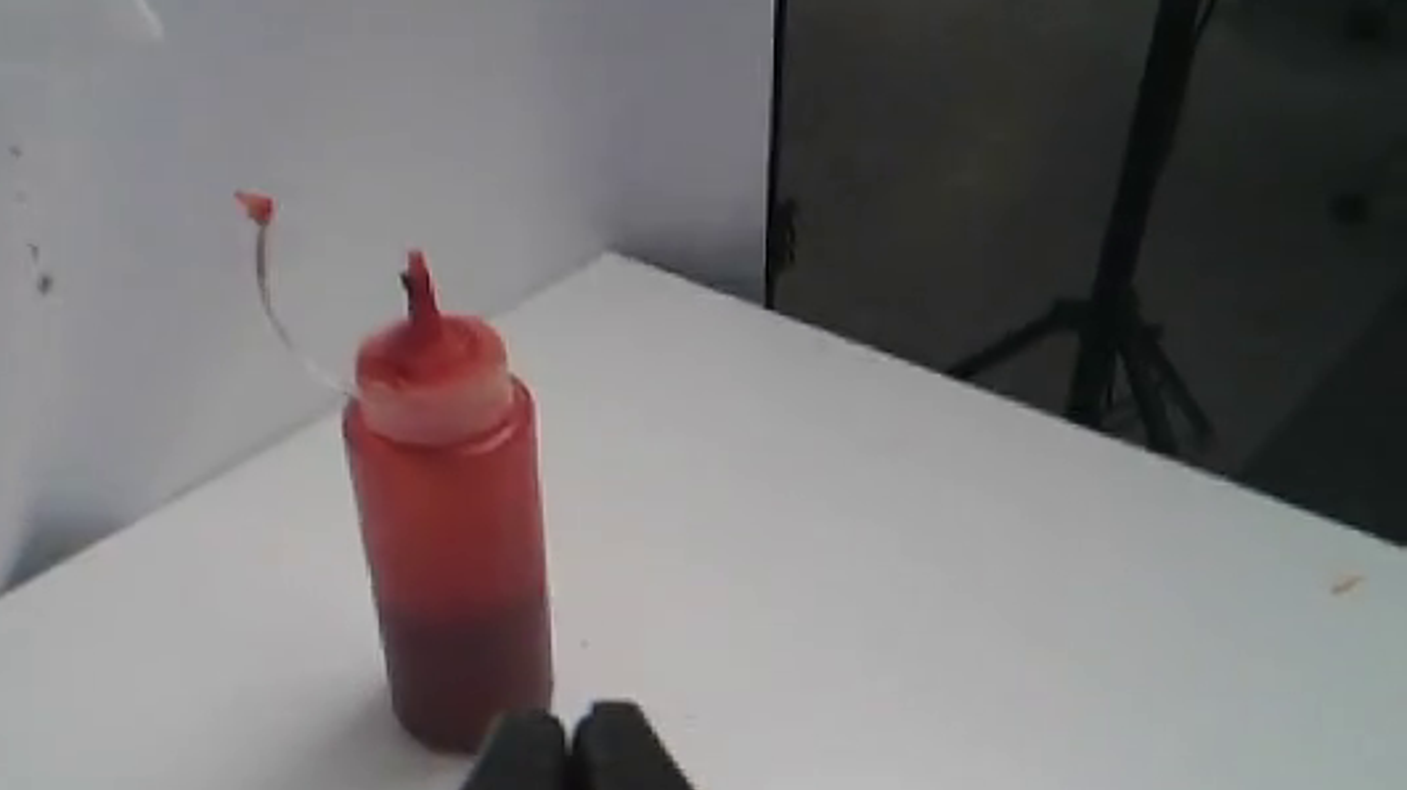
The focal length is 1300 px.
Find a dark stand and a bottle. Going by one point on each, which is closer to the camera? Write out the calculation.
Dark stand: at (1153, 170), depth ≈ 137.9 cm
Bottle: at (446, 550), depth ≈ 43.4 cm
Depths: 43.4 < 137.9
Answer: bottle
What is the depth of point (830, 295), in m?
2.269
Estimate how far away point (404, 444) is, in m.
0.416
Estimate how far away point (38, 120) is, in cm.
52.4
